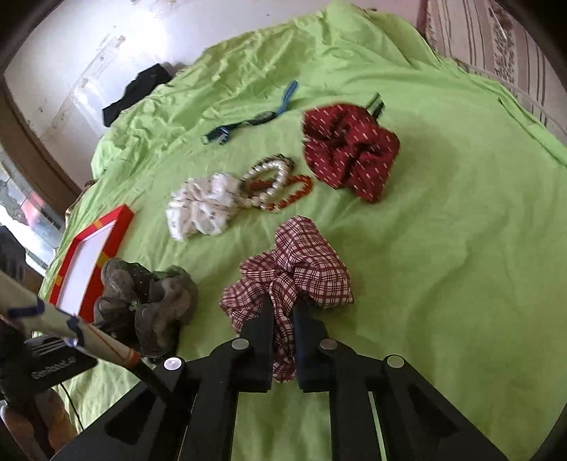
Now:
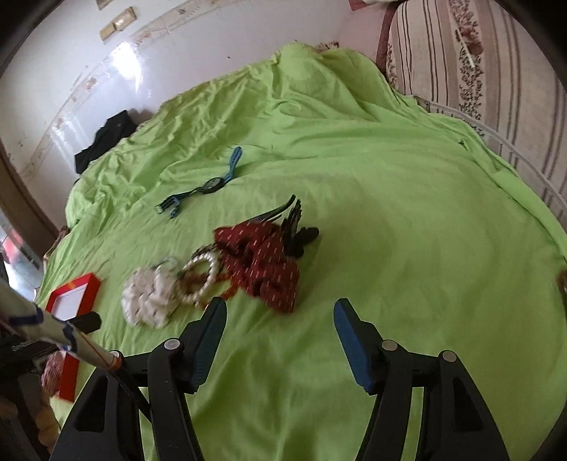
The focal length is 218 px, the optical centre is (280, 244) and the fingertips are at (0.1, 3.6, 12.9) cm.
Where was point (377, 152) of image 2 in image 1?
[428, 93]
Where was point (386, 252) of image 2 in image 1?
[454, 162]
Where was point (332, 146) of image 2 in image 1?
[386, 85]
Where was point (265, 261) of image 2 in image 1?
[362, 139]
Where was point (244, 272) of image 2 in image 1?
[332, 156]
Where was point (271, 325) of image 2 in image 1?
[361, 210]
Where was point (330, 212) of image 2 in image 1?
[396, 131]
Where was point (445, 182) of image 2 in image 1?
[491, 123]
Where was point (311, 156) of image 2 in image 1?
[366, 92]
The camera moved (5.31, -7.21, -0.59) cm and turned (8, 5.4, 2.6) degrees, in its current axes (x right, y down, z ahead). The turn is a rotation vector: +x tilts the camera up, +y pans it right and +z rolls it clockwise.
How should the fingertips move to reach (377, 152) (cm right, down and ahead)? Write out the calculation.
Same point in image 1: (428, 93)
Lens distortion: too large to triangulate
Depth by eye: about 26.0 cm
Right of the camera: about 13.5 cm
Down from the camera: about -12.7 cm
Offset = (right, down, depth) - fingertips = (13.5, -12.7, 26.0) - (0.1, 3.6, 12.9) = (13.4, -16.3, 13.1) cm
Is that point where the fingertips would close? no
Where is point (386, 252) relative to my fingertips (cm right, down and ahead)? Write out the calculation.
Same point in image 1: (454, 162)
Lens distortion: too large to triangulate
Depth by eye: about 17.8 cm
Right of the camera: about 9.4 cm
Down from the camera: about 0.7 cm
Offset = (right, down, depth) - fingertips = (9.4, 0.7, 17.8) - (0.1, 3.6, 12.9) = (9.3, -2.9, 4.9) cm
Is that point where the fingertips would close? no
